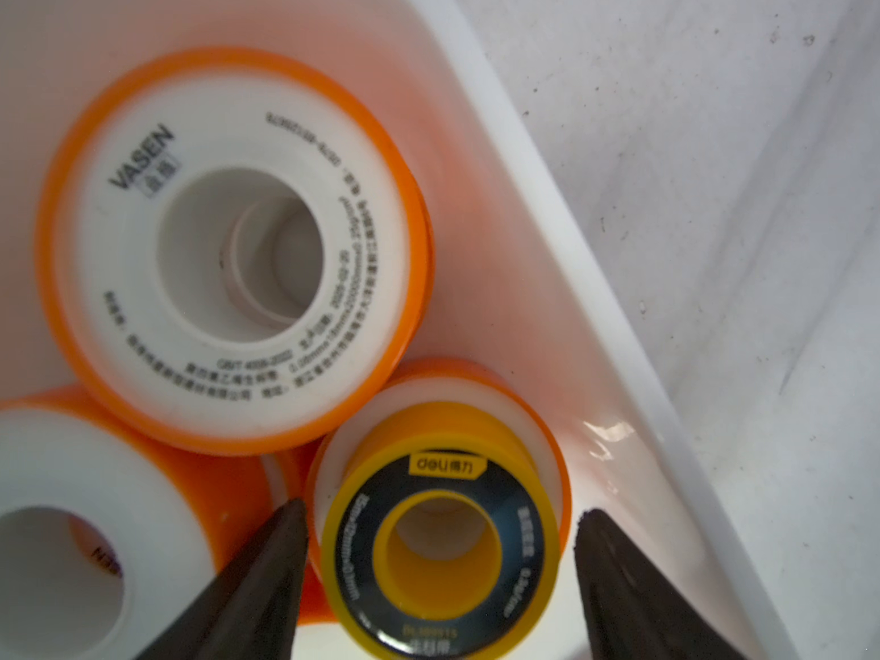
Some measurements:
Q1. Say someone nudges the printed orange spool at <249, 138> straight away from the middle of the picture. Would it slide right or left?
A1. Left.

Q2. Which side of the frame, right or left, is free of the printed orange spool at <249, 138>?
A2. Right.

Q3. If a tape measure were stretched from the black-and-yellow sealing-tape spool at <522, 559> to the plain orange spool at <36, 468>, which way would it unroll in the image, left or right?
A3. Left.

Q4. If the arm carries something sideways from the plain orange spool at <36, 468> to the black-and-yellow sealing-tape spool at <522, 559>, which direction does it move across the picture, right or left?
A4. Right.

Q5. To push the shallow white plastic storage box at <573, 260> off the farther of the photo's left and right edges, which side of it do I poke, right or left?
A5. Right.

